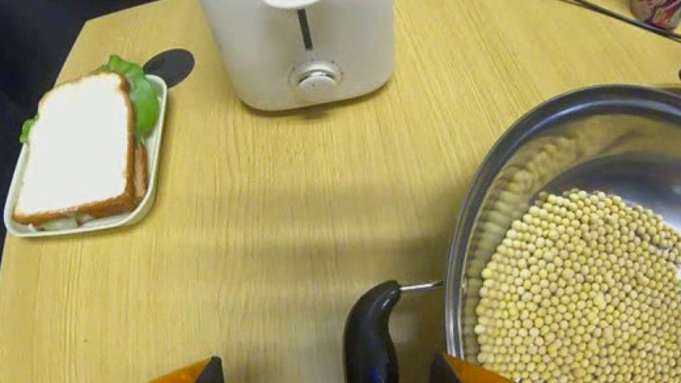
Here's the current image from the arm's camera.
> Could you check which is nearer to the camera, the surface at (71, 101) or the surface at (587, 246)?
Should be the surface at (587, 246).
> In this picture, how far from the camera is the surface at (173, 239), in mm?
Estimated at 267mm.
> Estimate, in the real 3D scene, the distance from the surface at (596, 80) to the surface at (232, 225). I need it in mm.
Just about 326mm.
